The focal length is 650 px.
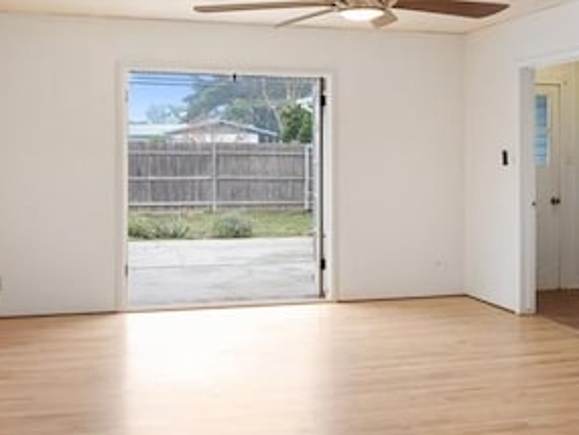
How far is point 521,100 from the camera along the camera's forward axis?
17.7 feet

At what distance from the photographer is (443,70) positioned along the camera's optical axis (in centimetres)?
596

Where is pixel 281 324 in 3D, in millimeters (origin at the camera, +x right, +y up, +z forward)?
(-78, -796, 5068)

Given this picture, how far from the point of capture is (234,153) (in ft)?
28.7

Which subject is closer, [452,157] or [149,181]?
[452,157]

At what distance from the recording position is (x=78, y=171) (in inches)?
200

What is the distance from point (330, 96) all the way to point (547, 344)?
8.33 feet

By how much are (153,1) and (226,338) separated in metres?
2.46

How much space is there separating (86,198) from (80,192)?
0.07 m

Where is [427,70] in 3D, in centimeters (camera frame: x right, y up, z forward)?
(124, 135, 590)

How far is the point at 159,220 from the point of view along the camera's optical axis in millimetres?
8798

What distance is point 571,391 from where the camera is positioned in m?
3.79

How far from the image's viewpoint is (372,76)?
5.75m

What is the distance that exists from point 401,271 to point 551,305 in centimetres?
128

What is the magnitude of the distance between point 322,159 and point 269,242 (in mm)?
3496

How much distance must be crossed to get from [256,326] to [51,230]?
1.79 m

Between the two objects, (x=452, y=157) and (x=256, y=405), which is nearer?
(x=256, y=405)

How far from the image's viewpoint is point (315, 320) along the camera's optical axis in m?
5.20

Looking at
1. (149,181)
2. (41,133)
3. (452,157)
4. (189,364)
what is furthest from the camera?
(149,181)

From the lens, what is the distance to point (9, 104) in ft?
16.0

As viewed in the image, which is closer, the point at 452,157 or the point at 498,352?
the point at 498,352

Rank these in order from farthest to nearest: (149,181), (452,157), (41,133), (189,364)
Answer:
(149,181)
(452,157)
(41,133)
(189,364)

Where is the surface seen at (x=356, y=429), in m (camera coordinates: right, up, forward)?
(0.30, -0.98, 3.19)
